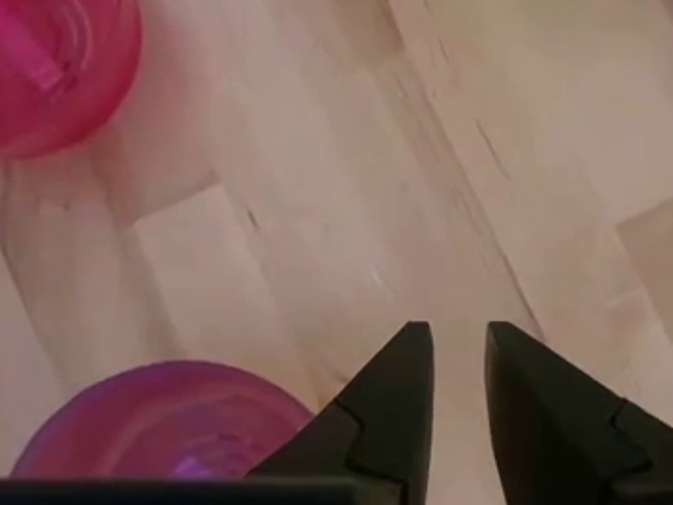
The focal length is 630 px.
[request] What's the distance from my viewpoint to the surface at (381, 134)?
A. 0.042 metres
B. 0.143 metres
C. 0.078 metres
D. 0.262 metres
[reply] D
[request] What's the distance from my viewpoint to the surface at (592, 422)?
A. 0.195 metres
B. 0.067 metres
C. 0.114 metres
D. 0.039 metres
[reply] B
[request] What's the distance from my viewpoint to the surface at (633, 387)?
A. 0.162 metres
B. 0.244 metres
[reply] B
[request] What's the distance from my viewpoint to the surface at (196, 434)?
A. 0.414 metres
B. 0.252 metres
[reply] B
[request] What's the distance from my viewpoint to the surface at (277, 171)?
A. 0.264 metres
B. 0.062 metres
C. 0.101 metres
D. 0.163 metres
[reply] A
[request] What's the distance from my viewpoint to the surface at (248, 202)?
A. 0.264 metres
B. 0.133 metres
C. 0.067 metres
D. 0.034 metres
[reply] A
